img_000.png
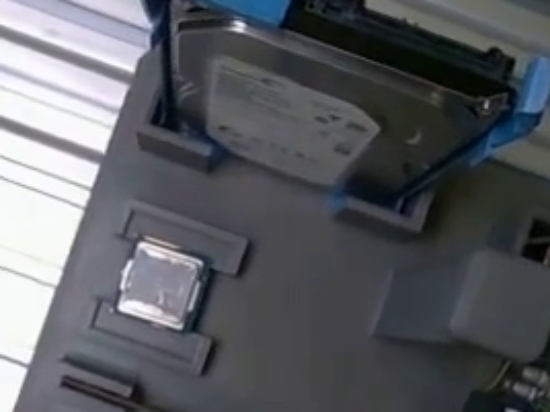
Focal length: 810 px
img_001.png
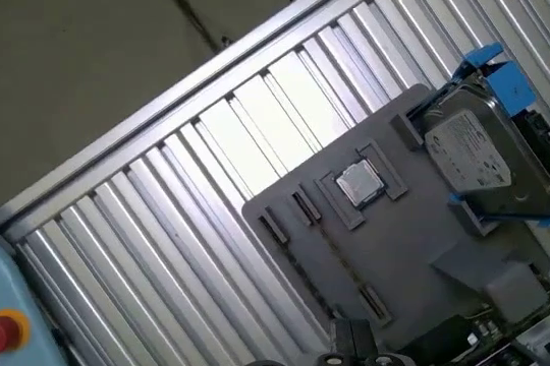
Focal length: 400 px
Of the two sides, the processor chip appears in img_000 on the left.
